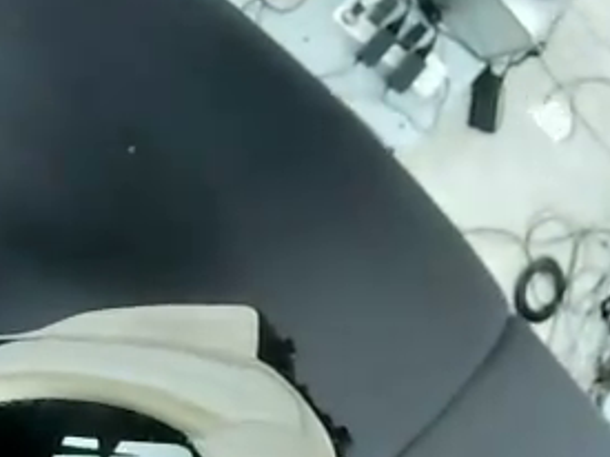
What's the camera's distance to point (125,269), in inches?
11.7 inches
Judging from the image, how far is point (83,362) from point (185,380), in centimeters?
2.4 centimeters
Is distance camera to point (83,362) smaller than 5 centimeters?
no
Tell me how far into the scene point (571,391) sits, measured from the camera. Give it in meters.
0.392 meters
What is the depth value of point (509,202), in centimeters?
119.4 centimeters
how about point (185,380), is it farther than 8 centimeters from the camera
yes
